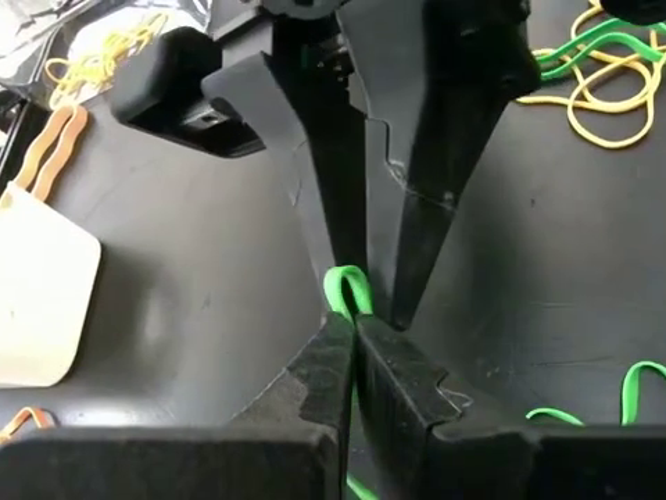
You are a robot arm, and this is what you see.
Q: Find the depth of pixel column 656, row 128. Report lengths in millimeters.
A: It's 219 millimeters away.
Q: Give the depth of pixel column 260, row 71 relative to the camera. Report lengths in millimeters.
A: Around 118 millimeters.
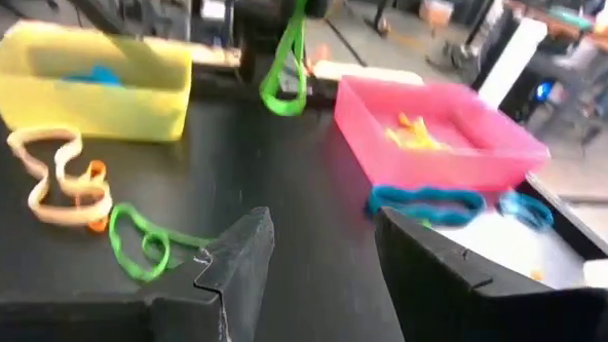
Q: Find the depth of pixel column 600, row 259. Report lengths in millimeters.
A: It's 394 millimeters away.
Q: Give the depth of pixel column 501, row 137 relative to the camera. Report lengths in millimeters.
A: Around 508 millimeters.
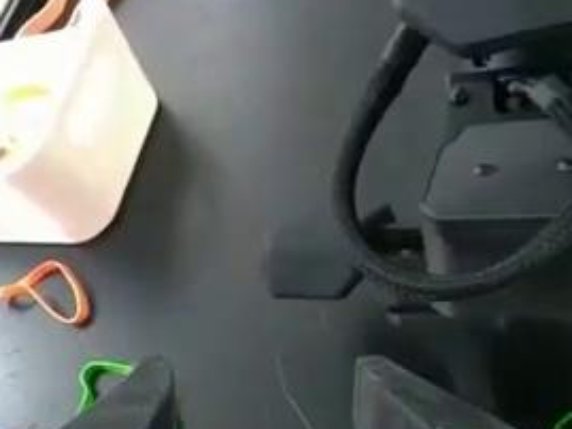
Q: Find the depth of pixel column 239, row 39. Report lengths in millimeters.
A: It's 465 millimeters away.
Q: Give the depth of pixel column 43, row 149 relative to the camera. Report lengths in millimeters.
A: Around 351 millimeters.
